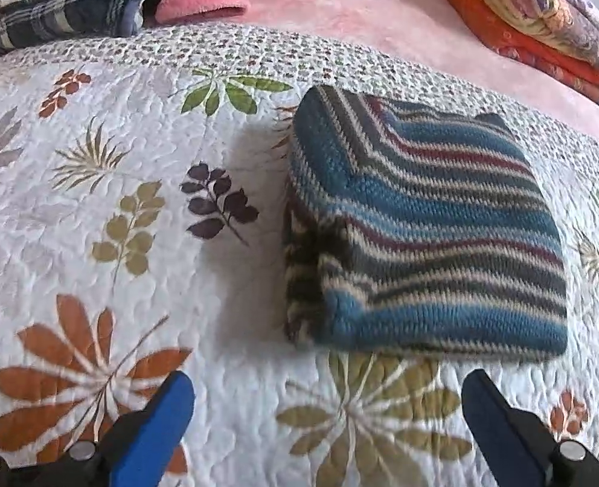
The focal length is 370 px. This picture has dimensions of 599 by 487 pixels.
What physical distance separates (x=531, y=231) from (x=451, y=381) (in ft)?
0.480

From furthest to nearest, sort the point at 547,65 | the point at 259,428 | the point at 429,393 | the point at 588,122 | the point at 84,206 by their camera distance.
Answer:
1. the point at 547,65
2. the point at 588,122
3. the point at 84,206
4. the point at 429,393
5. the point at 259,428

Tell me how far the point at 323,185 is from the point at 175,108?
0.243m

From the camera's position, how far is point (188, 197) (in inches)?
12.64

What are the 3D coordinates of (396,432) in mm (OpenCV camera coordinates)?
(70, 137, 238)

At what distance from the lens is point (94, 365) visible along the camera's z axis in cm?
22.7

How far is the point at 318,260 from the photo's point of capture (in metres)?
0.235

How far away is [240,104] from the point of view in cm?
40.3

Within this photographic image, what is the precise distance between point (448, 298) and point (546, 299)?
11.1cm

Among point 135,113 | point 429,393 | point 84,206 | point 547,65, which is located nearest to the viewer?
point 429,393

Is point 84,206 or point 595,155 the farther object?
point 595,155

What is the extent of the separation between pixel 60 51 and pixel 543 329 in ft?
2.340

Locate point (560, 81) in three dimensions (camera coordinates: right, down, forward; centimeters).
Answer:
(64.9, -43.5, 70.8)

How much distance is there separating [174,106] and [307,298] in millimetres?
295

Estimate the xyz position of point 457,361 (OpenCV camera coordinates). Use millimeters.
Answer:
(130, 96, 275)

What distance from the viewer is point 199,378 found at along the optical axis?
239mm

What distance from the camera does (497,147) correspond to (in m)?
0.322

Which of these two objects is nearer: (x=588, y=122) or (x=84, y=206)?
(x=84, y=206)

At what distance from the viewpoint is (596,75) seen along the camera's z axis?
26.28 inches

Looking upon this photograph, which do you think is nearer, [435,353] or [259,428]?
[259,428]

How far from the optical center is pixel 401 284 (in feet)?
0.798

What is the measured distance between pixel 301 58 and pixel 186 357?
0.417 m

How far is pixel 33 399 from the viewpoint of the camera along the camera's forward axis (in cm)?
20.4
